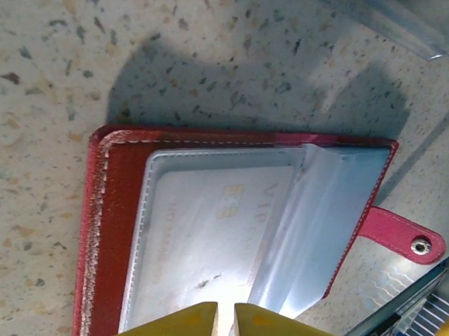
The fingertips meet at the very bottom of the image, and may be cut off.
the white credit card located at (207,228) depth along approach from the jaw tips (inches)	0.7
